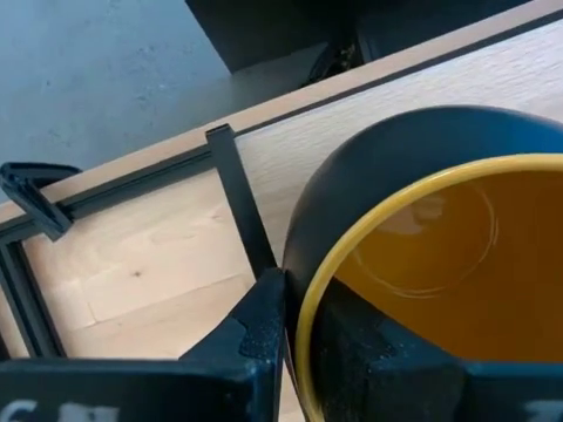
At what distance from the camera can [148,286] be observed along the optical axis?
344mm

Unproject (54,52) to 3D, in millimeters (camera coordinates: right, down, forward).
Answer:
(-704, -493, 1128)

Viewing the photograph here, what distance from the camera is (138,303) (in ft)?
1.132

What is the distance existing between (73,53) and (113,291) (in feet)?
3.546

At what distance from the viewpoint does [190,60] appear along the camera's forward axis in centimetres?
112.8

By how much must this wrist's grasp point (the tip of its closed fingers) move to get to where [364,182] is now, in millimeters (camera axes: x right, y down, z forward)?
(18, -27, -14)

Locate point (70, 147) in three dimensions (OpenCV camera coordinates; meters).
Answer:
(-0.662, -0.201, 1.147)

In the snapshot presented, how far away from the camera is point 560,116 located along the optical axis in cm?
33.6

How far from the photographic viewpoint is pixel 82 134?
1145 mm

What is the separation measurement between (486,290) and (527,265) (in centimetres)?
1.9

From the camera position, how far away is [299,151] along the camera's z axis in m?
0.331

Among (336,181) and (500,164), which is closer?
(500,164)

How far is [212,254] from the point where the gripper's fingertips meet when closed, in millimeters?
243

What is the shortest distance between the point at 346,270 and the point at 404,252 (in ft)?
0.089

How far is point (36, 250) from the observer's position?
0.339 metres

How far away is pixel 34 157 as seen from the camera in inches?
45.24

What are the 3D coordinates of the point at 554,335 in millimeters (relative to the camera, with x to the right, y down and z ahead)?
(91, 42, 132)

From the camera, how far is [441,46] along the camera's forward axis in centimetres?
33.0

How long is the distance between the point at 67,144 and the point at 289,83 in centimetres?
71.3

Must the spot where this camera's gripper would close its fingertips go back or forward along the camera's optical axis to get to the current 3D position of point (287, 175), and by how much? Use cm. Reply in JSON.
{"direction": "forward", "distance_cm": 22.3}

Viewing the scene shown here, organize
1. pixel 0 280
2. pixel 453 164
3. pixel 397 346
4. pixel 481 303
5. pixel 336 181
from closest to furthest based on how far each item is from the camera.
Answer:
pixel 397 346, pixel 453 164, pixel 336 181, pixel 481 303, pixel 0 280

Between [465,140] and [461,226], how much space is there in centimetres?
8.4

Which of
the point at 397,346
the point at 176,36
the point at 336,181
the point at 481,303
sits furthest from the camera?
the point at 176,36

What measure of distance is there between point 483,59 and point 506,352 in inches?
10.89

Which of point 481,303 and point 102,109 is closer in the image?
point 481,303

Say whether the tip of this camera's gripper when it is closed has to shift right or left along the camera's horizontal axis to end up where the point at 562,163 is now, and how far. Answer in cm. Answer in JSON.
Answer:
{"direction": "right", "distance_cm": 5.4}
